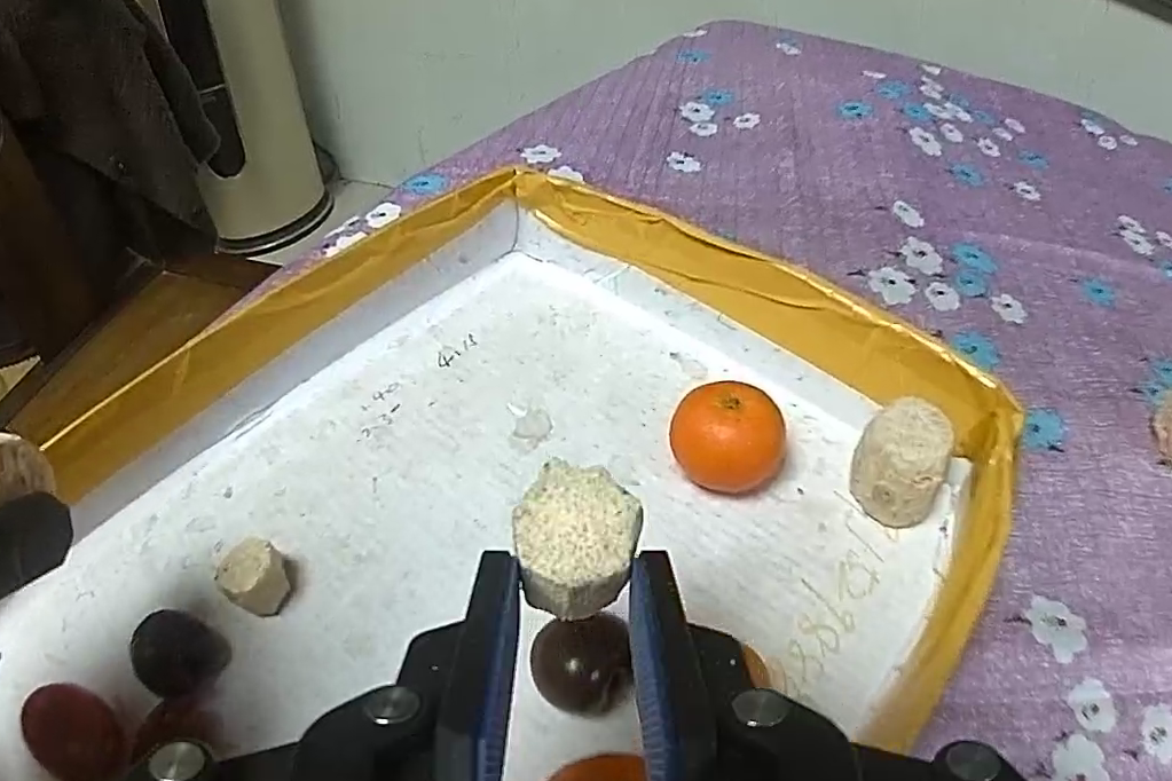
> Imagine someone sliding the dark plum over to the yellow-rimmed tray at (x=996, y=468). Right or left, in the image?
right
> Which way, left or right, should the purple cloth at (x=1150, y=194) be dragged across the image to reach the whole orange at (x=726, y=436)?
left
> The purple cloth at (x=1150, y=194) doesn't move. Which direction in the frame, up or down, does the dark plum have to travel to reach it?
up
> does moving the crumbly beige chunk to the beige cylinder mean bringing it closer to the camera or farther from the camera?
farther
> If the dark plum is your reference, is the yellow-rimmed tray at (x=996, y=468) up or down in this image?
up
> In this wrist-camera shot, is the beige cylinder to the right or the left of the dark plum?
right
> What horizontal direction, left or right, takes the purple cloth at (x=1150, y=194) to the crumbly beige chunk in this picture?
left
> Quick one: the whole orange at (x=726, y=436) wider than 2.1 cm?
yes
